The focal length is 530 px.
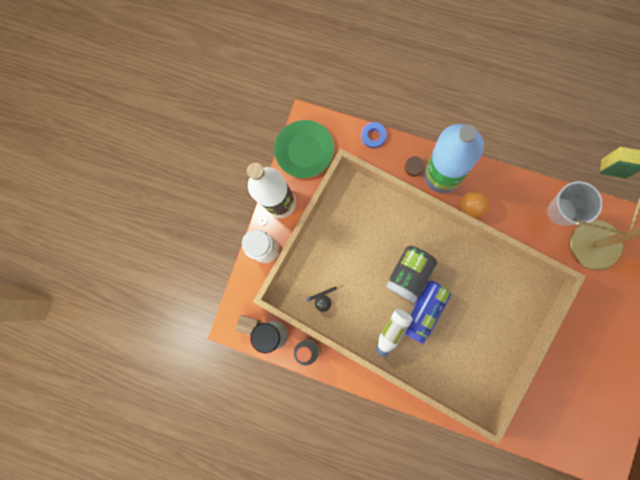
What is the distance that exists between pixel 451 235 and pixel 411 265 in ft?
0.484

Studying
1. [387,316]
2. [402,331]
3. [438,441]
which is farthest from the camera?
[438,441]

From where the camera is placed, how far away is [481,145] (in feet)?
3.311

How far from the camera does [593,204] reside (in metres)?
1.062

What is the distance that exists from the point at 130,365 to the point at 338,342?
1.188 meters

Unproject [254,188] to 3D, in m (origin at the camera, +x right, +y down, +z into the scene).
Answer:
(-0.132, -0.104, 1.062)

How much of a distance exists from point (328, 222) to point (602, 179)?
1301mm

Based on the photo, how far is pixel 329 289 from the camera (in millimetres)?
1232

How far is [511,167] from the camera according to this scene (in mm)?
1243

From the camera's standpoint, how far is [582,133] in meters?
2.032

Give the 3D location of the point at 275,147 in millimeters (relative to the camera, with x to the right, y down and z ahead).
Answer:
(-108, -224, 1279)

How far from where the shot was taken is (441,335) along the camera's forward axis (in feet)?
3.952

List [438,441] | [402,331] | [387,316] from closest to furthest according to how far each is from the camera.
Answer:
1. [402,331]
2. [387,316]
3. [438,441]

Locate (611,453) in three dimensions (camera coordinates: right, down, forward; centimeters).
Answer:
(63.2, 46.3, 114.4)

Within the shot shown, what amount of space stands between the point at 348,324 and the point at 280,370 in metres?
0.872

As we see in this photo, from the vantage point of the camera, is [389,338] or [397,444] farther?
[397,444]

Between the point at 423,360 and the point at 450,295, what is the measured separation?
163 mm

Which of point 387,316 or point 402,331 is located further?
point 387,316

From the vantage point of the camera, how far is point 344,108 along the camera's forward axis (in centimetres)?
212.8

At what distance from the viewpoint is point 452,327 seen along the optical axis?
1.205 metres

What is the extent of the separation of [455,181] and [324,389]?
1.135 meters

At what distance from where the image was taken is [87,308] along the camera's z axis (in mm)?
2112
